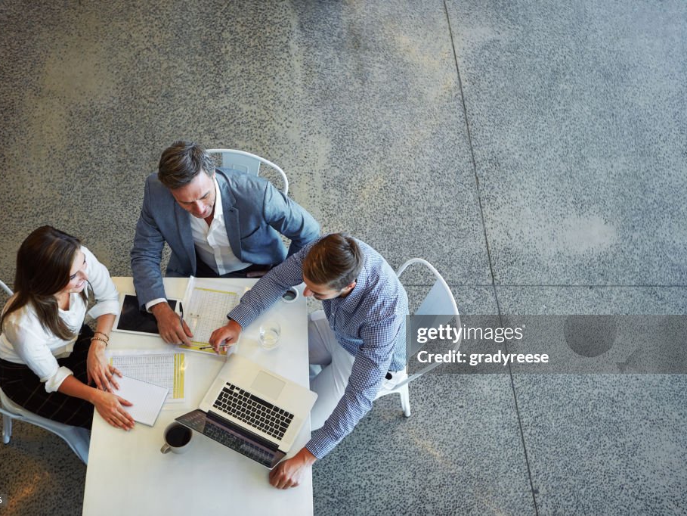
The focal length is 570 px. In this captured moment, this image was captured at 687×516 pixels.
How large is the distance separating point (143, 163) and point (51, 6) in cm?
134

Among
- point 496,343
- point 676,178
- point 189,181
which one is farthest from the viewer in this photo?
point 676,178

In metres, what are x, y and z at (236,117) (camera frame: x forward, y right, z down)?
(3.17, -0.60, -0.78)

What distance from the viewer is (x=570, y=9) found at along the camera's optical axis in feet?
12.7

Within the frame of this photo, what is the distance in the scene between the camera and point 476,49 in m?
3.60

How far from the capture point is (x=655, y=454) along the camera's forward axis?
99.5 inches

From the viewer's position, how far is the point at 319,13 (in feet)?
11.8

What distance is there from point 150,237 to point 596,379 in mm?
2077

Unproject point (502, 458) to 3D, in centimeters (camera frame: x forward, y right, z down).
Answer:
(246, 68, 86)

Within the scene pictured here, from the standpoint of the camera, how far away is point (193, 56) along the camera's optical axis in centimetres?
335

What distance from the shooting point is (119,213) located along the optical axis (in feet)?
9.27

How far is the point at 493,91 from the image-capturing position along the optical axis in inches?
136

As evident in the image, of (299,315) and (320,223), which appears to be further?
(320,223)

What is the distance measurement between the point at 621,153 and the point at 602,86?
508 millimetres

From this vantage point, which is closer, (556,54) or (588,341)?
(588,341)

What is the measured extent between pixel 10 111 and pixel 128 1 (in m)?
1.02

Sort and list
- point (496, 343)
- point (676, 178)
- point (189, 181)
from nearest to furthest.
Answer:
1. point (189, 181)
2. point (496, 343)
3. point (676, 178)

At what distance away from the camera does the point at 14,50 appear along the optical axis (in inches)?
128

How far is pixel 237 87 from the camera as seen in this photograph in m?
3.27

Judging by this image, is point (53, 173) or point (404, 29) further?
point (404, 29)

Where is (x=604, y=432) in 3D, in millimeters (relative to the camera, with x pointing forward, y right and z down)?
(2553, 1157, 771)

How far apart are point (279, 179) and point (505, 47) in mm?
1756

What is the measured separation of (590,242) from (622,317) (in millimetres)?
427
